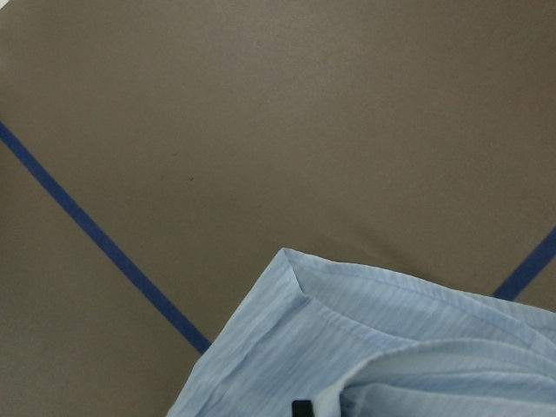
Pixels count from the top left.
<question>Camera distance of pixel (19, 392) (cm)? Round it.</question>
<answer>About 28 centimetres from the camera.</answer>
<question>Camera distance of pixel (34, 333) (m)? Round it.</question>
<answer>Roughly 0.28 metres.</answer>
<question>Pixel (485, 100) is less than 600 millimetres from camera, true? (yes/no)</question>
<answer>yes</answer>
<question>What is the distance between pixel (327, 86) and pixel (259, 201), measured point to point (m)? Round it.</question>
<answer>I'd say 0.08 metres.</answer>
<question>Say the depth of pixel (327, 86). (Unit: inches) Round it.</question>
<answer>About 10 inches.</answer>
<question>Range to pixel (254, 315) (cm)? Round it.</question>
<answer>Around 25 centimetres.</answer>
